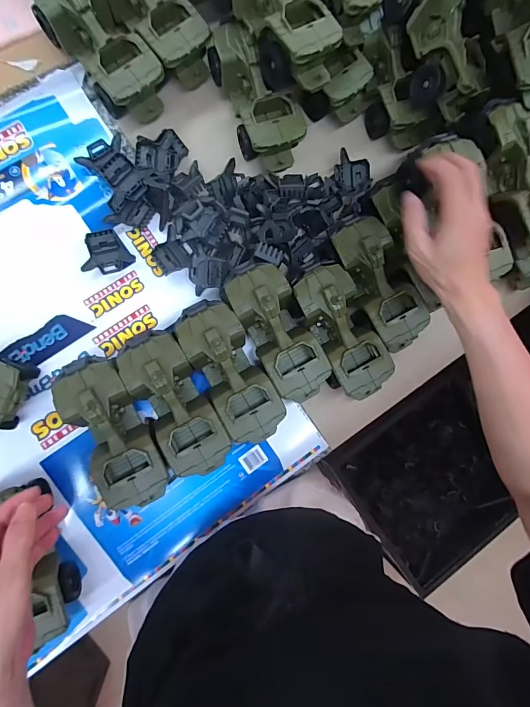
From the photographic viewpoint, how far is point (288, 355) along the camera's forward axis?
501 millimetres

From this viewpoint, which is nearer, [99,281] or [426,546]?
[99,281]

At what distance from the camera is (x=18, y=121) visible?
1.626 feet

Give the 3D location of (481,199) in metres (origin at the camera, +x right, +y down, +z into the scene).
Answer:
(0.198, -0.141, 0.342)

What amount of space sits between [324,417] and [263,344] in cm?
48.8

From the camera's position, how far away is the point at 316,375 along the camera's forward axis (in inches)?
18.94

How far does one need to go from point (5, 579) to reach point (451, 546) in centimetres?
110.0

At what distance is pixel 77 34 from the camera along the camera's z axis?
470 mm

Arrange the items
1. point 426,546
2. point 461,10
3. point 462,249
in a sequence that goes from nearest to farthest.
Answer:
point 462,249 → point 461,10 → point 426,546

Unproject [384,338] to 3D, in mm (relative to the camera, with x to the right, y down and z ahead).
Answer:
(159, -20, 497)

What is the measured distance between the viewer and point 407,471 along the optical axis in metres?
1.07

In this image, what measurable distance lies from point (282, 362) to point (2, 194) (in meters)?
0.43

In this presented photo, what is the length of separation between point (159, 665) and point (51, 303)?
0.42 metres

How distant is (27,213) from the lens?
1.633ft

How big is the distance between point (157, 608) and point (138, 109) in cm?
59.5

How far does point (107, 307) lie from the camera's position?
50.9 cm

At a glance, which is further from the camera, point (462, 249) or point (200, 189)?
point (200, 189)

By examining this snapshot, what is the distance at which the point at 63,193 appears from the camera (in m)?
0.51

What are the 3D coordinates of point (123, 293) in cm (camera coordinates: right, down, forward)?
(-19.4, -8.2, 51.3)

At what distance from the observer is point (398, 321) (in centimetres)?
49.5

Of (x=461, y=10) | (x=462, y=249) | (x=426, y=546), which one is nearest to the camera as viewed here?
(x=462, y=249)

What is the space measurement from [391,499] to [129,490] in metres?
0.82
